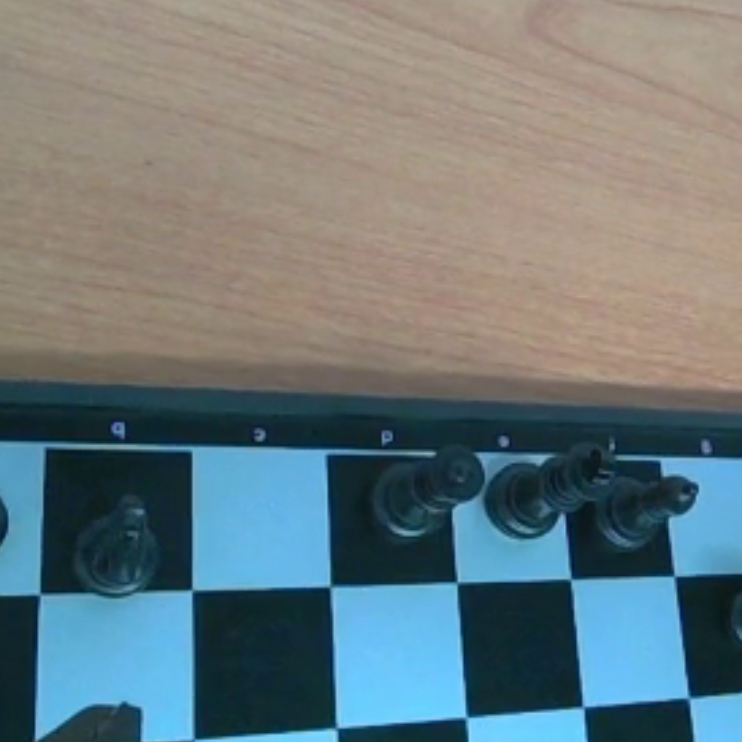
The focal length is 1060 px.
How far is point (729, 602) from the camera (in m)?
0.286
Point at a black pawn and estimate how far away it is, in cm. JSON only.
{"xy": [115, 561], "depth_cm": 21.3}
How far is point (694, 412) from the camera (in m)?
0.303
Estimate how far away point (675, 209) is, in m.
0.343
